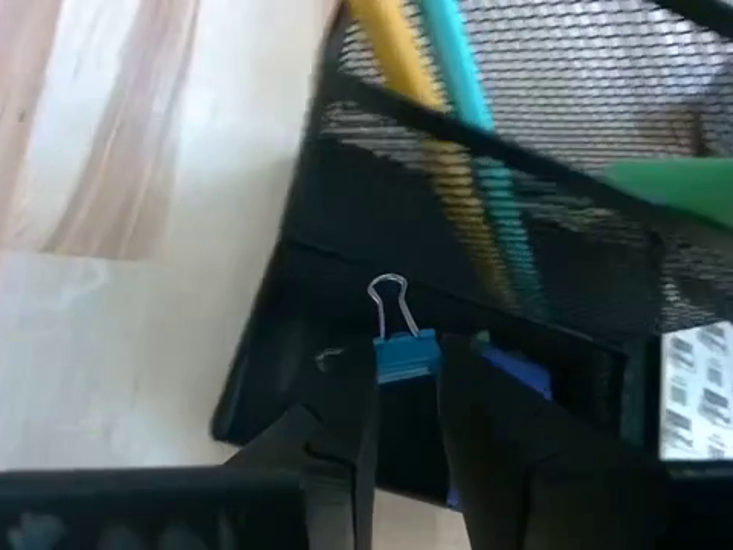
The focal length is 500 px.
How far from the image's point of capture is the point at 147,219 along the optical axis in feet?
0.501

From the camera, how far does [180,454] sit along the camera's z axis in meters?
0.136

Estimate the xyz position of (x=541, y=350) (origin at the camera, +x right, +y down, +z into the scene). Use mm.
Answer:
(50, 22, 142)

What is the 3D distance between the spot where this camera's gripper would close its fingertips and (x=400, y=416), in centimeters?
4.5

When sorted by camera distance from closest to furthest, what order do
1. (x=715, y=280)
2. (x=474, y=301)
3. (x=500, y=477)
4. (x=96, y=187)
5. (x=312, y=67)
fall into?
(x=500, y=477) < (x=715, y=280) < (x=474, y=301) < (x=96, y=187) < (x=312, y=67)

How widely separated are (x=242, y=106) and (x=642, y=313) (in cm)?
14.1

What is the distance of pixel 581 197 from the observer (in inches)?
3.06

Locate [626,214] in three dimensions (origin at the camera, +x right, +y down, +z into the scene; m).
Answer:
(0.042, -0.010, 0.080)

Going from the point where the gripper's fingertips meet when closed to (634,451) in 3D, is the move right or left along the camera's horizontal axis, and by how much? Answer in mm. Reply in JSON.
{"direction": "right", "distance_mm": 24}

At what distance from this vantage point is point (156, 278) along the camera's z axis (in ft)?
0.486

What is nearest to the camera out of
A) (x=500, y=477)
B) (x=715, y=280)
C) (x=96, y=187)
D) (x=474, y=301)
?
(x=500, y=477)

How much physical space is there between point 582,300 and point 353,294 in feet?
0.205

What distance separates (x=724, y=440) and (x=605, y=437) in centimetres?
13.6

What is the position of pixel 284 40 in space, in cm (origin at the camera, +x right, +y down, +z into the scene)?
(-3.1, -8.9, 18.6)

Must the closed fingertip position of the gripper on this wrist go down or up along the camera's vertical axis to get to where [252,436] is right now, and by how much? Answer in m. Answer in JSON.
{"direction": "down", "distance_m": 0.028}

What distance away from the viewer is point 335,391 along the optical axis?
7.8 cm

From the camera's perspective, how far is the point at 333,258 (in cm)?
12.7

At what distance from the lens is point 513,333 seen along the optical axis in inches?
5.49

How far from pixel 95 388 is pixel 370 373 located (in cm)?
9.2

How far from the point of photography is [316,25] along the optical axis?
0.192m

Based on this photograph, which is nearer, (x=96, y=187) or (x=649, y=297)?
(x=649, y=297)

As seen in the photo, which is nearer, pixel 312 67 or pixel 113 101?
pixel 113 101

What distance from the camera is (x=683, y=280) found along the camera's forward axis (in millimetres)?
96

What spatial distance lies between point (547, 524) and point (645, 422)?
92mm

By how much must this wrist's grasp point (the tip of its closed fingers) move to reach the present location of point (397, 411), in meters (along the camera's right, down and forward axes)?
(-0.002, 0.023, 0.038)

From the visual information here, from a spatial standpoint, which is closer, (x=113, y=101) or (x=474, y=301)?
(x=474, y=301)

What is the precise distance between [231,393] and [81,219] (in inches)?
2.71
